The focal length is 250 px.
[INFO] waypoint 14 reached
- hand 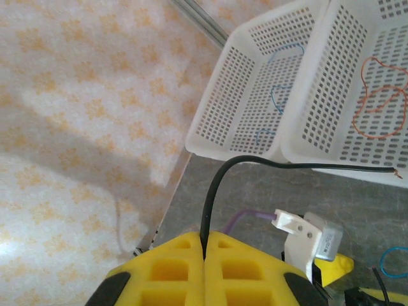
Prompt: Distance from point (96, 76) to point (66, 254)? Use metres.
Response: About 0.470 meters.

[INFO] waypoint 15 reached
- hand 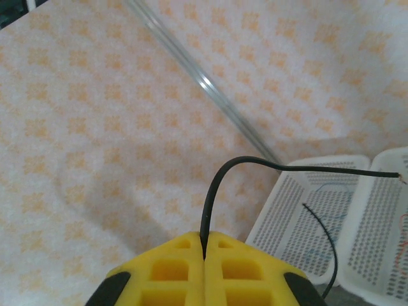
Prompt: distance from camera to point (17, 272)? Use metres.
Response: About 0.588 meters.

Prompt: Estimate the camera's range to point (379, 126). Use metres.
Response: About 0.638 meters.

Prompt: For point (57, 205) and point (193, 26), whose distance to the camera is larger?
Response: Point (193, 26).

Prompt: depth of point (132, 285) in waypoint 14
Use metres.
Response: About 0.058 meters.

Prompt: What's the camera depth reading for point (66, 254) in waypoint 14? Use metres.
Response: About 0.645 meters.

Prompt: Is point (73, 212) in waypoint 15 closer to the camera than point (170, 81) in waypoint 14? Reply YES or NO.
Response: YES.

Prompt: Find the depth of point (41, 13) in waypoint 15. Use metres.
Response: About 0.654 meters.

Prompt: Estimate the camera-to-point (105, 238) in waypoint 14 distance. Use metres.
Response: About 0.702 meters.

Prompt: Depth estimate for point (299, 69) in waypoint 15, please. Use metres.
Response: About 0.649 meters.

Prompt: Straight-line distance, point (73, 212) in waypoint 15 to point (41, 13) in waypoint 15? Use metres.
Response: About 0.536 meters.

